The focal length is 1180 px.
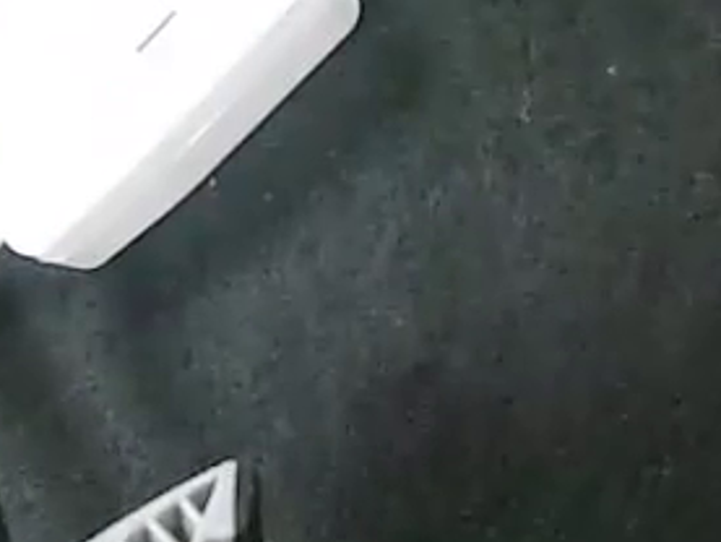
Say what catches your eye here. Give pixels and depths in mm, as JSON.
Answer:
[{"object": "white outlet socket", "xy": [149, 29], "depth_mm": 132}]

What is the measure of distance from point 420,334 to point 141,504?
0.131 ft

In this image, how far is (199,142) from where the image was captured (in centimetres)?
13.8

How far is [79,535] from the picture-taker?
0.146m

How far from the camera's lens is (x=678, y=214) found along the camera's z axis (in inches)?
5.37

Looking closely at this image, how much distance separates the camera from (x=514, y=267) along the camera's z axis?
0.139 metres

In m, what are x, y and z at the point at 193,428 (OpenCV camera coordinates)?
(-0.021, 0.019, 0.145)

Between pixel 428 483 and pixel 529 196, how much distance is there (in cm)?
3.6

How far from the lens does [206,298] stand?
147 mm

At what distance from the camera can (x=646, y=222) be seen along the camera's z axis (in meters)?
0.137

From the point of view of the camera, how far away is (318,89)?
0.147m

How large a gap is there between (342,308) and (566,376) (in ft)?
0.090

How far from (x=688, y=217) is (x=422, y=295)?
31 mm

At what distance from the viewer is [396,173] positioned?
0.472 feet

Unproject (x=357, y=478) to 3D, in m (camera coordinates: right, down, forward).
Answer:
(0.000, 0.025, 0.140)
